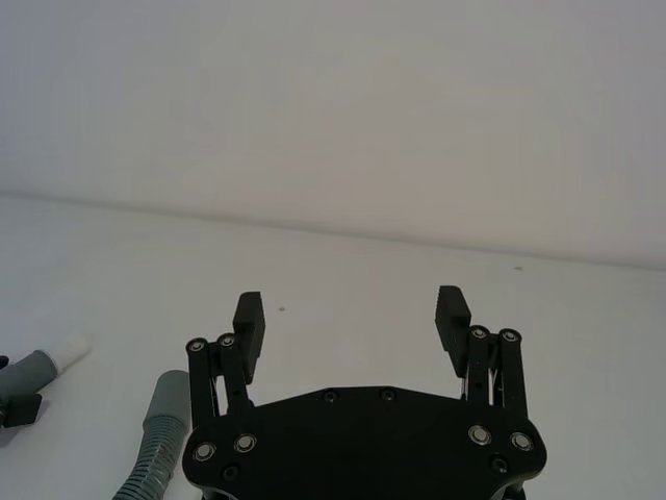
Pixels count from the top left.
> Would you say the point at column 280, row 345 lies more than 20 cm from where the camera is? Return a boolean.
true
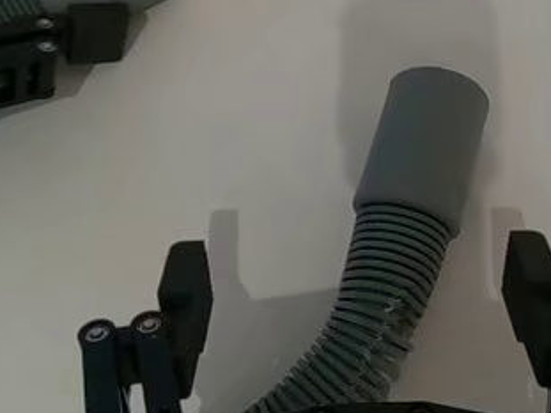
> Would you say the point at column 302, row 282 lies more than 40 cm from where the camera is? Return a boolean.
false
